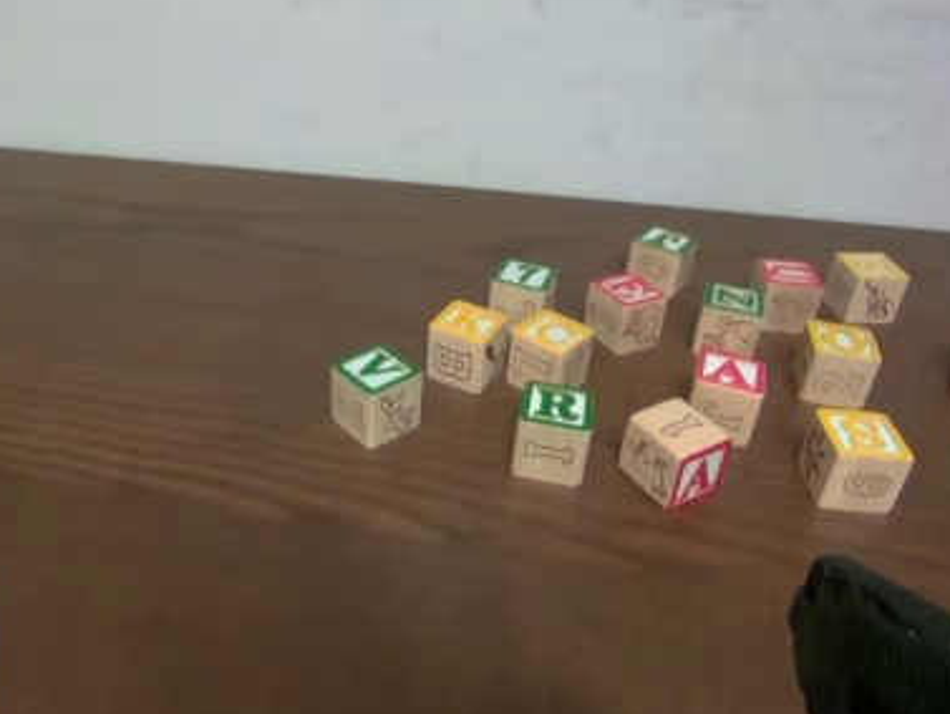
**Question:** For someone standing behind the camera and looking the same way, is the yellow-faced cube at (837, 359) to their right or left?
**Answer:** right

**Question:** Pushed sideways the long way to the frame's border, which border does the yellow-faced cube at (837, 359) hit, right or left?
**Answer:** left

